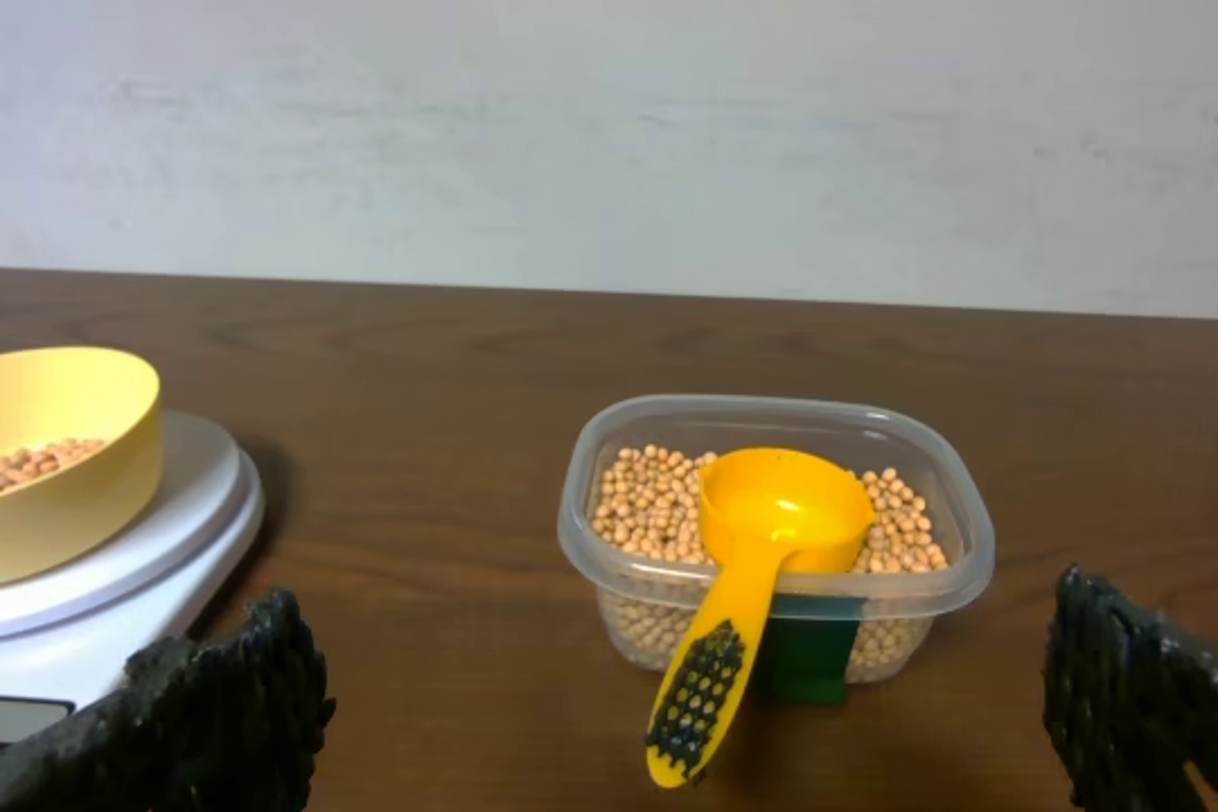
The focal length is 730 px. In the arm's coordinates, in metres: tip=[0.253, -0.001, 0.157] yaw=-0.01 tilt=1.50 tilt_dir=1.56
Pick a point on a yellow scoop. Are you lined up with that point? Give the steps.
Yellow scoop: pixel (745, 585)
Where the gripper would land, going straight down: below the image
Error right in the image: about 0.027 m
Error up in the image: about 0.108 m
Image right, in the arm's axes = (cos(yaw), sin(yaw)) = (cos(-0.01), sin(-0.01)) = (1.000, -0.010)
Image up, in the arm's axes = (-sin(yaw), cos(yaw)) = (0.010, 1.000)
Move = error right * image right + error up * image up = 0.027 * (1.000, -0.010) + 0.108 * (0.010, 1.000) = (0.028, 0.108) m
Goal = tip + move = (0.253, -0.001) + (0.028, 0.108) = (0.281, 0.107) m
Length of the move = sqrt(0.028^2 + 0.108^2) = 0.112 m
Lined up (within 0.02 m)? 0.112 >= 0.02, so no
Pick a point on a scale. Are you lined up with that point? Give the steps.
Scale: pixel (134, 553)
Where the gripper would land, going straight down: below the image
Error right in the image: about -0.211 m
Error up in the image: about 0.157 m
Image right, in the arm's axes = (cos(yaw), sin(yaw)) = (cos(-0.01), sin(-0.01)) = (1.000, -0.010)
Image up, in the arm's axes = (-sin(yaw), cos(yaw)) = (0.010, 1.000)
Move = error right * image right + error up * image up = -0.211 * (1.000, -0.010) + 0.157 * (0.010, 1.000) = (-0.209, 0.159) m
Goal = tip + move = (0.253, -0.001) + (-0.209, 0.159) = (0.044, 0.158) m
Length of the move = sqrt((-0.209)^2 + 0.159^2) = 0.263 m
Lined up (within 0.02 m)? 0.263 >= 0.02, so no
